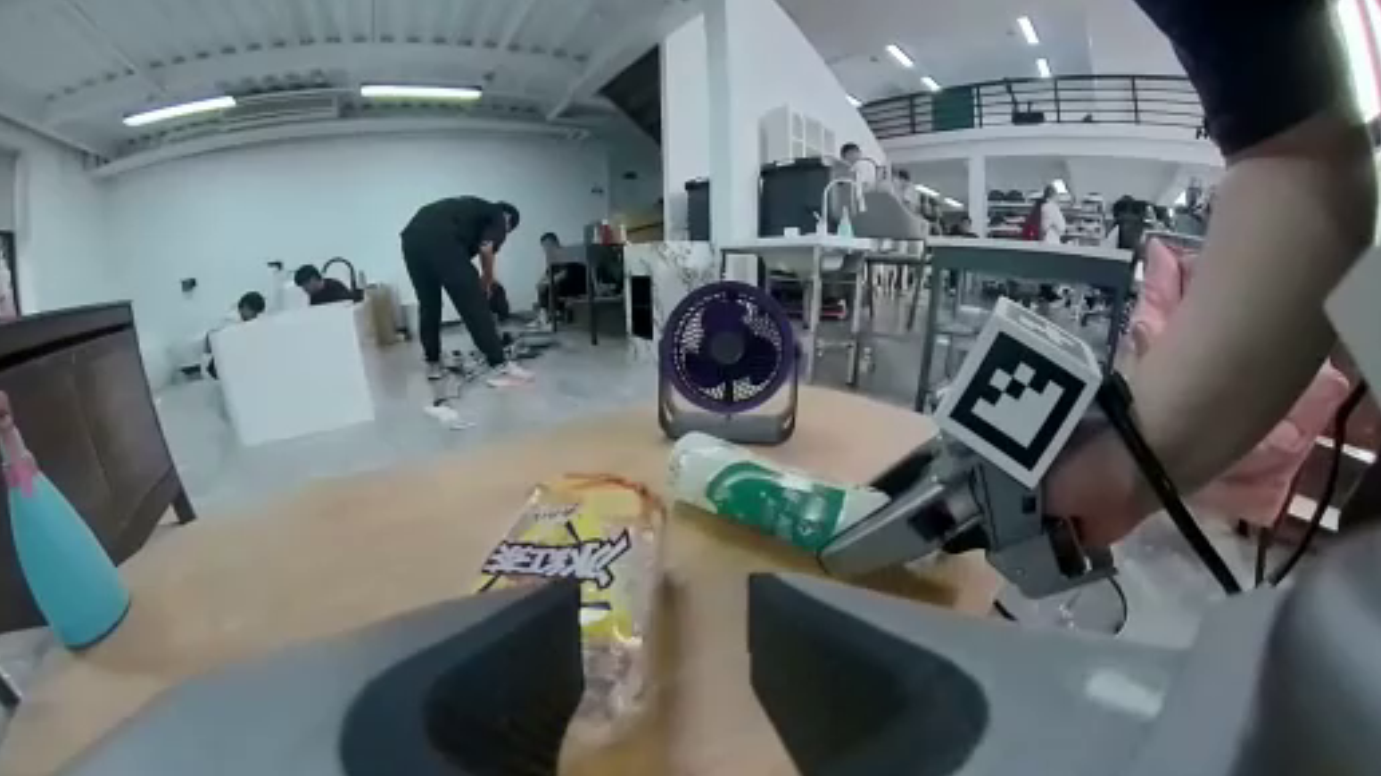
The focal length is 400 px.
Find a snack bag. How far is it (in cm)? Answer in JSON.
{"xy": [590, 528], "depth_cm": 21.0}
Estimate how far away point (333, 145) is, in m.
3.432
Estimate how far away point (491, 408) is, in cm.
194.7
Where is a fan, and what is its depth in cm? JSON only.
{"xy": [726, 349], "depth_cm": 45.2}
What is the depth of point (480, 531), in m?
0.326
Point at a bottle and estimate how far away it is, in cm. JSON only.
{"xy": [715, 477], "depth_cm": 32.7}
